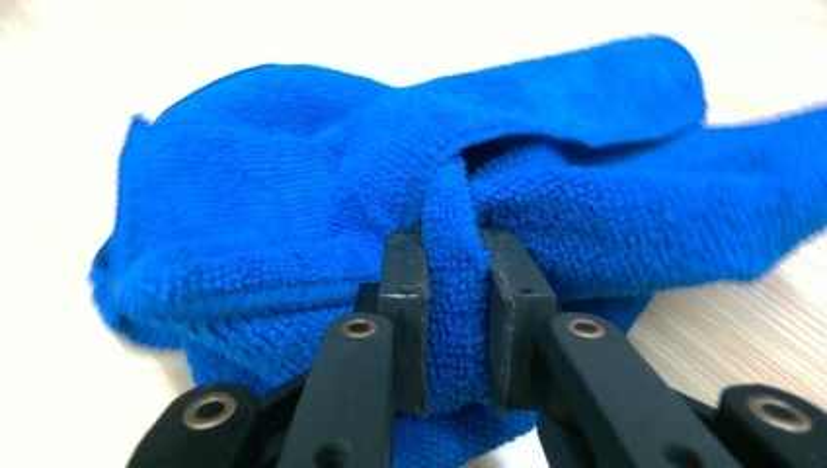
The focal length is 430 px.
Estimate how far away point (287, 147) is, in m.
0.117
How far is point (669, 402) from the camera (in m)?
0.050
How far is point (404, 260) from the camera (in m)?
0.084
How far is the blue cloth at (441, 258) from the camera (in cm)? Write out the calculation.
True span ≈ 18.9 cm
Edges: (95, 285), (814, 231)
Apparent span = √((814 - 95)² + (285 - 231)²) = 721 px
Distance = focal length · true span / apparent span = 430 · 18.9 / 721 = 11.3 cm
